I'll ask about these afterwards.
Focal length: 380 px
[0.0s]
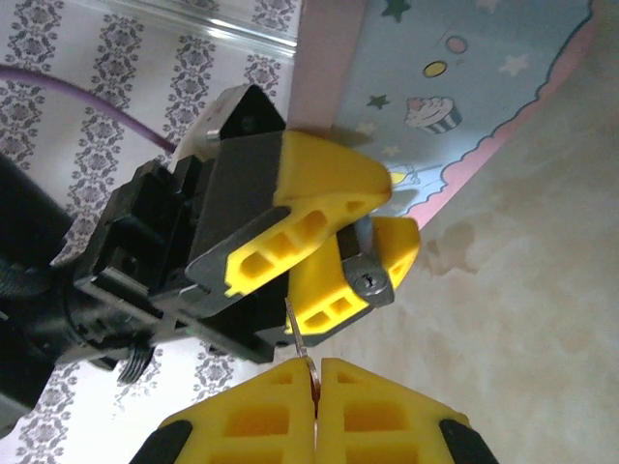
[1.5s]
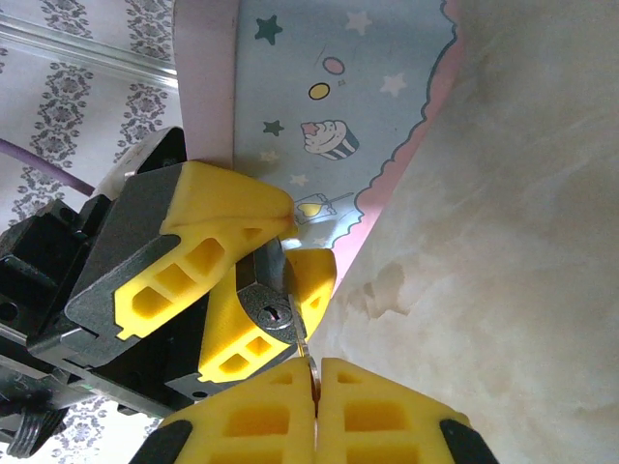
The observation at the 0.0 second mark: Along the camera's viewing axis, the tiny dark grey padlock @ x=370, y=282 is 12.6 cm out.
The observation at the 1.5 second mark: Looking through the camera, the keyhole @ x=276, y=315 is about 11.4 cm away.
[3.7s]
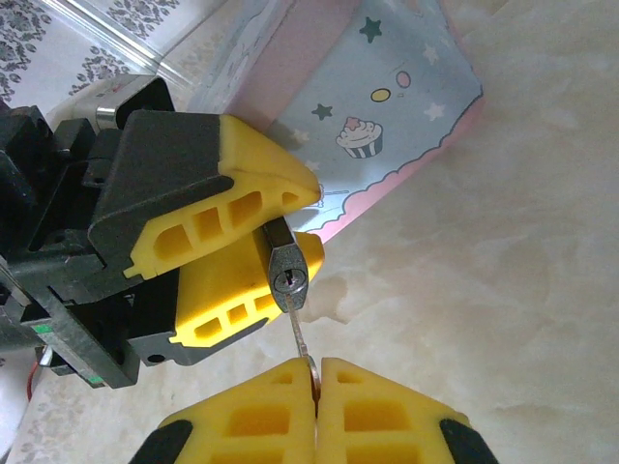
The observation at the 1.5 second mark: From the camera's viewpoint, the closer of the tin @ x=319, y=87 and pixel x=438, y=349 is the tin @ x=319, y=87.
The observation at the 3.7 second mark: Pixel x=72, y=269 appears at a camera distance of 9.9 cm.
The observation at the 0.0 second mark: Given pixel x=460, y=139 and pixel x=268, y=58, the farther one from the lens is pixel x=268, y=58.
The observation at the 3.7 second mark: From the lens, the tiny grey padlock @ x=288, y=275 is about 12.4 cm away.
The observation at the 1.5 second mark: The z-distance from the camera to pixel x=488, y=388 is 12.6 cm.
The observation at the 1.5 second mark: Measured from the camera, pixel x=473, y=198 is 14.6 cm away.
